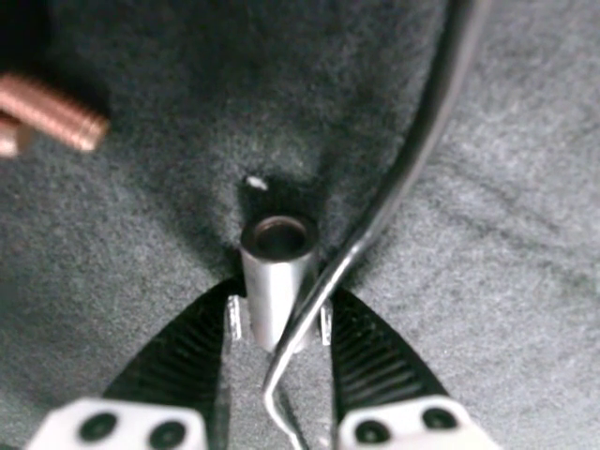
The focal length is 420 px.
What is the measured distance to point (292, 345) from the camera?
118 millimetres

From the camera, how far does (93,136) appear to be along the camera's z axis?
0.116m

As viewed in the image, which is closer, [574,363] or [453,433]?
[453,433]

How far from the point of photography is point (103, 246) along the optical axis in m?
0.150

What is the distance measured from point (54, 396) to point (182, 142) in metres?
0.189

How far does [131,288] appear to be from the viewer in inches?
6.38

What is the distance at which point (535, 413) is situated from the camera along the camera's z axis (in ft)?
0.510

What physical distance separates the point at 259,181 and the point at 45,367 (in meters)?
0.168

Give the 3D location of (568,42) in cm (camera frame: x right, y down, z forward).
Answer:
(5.5, -3.5, 8.5)

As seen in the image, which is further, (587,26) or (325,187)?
(325,187)

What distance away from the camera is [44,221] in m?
0.148

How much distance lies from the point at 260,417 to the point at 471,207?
151 mm

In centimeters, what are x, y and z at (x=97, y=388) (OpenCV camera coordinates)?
(-9.9, 8.6, 21.5)

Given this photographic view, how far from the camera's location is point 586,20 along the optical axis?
8.2 cm

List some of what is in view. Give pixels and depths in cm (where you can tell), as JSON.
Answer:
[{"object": "black cable", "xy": [412, 159]}, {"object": "silver sleeve", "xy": [275, 277], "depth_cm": 10.4}]

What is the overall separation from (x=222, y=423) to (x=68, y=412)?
0.029 m

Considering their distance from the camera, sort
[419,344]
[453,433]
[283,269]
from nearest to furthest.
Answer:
[453,433], [283,269], [419,344]

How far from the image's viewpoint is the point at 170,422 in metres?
0.074
